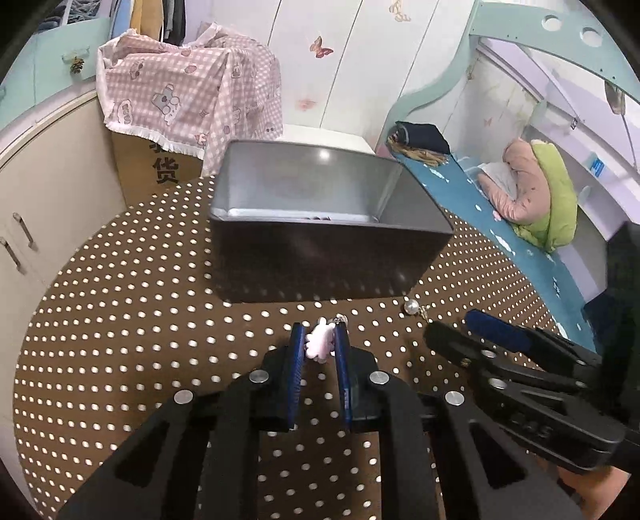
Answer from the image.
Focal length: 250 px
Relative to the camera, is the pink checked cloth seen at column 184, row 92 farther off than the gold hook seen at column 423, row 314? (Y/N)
Y.
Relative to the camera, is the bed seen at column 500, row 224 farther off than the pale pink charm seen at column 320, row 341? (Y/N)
Y.
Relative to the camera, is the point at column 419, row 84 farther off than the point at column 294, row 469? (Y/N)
Y.
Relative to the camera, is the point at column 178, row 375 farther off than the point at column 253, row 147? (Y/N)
N.
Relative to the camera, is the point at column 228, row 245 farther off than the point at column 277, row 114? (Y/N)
N.
